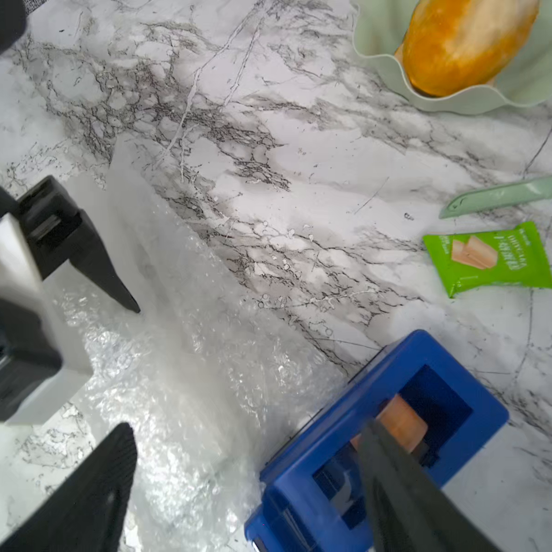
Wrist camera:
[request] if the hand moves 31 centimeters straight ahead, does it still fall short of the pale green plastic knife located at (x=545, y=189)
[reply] Nope.
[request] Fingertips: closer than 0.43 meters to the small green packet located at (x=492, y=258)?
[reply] Yep.
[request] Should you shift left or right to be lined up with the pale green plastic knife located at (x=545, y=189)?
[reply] Right.
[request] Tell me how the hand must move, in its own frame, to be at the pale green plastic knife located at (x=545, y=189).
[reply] Right 26.8 centimeters, then up 2.3 centimeters, then forward 21.5 centimeters.
